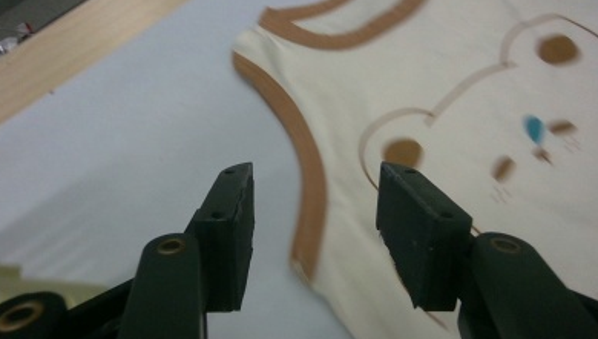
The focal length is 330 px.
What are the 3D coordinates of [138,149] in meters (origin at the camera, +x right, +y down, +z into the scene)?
(-0.104, -0.013, 0.212)

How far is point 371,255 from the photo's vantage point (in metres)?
0.172

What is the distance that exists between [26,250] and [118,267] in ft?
0.213

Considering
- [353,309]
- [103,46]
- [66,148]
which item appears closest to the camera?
[353,309]

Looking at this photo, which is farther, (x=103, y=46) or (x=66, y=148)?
(x=103, y=46)

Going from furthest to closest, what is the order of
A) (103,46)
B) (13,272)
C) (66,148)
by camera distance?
(103,46) → (66,148) → (13,272)

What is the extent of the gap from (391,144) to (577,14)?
14.1 cm

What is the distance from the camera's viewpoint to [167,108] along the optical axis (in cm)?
22.0

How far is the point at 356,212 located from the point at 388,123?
0.185ft

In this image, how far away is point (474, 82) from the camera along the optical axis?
7.78 inches

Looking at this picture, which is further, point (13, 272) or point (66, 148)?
point (66, 148)

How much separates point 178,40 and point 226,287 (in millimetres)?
218

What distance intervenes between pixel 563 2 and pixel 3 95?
0.419m

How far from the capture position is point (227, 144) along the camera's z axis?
20.5 cm

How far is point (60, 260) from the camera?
7.58 inches

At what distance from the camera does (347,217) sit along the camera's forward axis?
0.592ft

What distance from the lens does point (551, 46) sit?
0.199 m

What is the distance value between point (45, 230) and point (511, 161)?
0.275 metres

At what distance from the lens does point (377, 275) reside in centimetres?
16.9

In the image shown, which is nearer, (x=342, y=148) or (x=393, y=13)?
(x=342, y=148)

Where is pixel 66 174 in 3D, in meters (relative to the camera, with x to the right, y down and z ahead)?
(-0.153, 0.003, 0.213)

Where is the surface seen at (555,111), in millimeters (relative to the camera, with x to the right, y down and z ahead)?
(142, -32, 186)

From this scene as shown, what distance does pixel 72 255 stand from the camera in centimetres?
19.3
